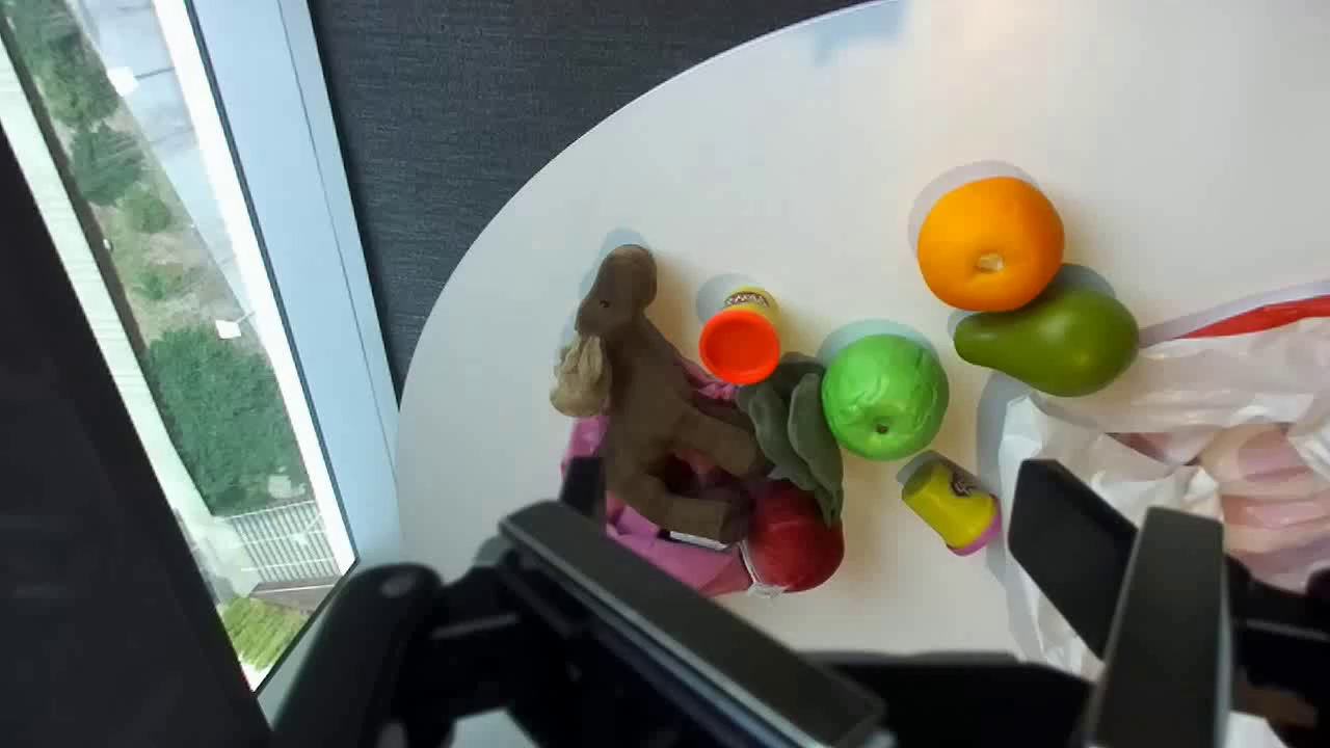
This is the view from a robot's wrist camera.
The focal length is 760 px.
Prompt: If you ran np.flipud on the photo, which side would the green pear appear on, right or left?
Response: right

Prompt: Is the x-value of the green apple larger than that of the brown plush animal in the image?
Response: yes

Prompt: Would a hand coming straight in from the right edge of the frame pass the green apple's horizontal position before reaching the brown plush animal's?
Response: yes

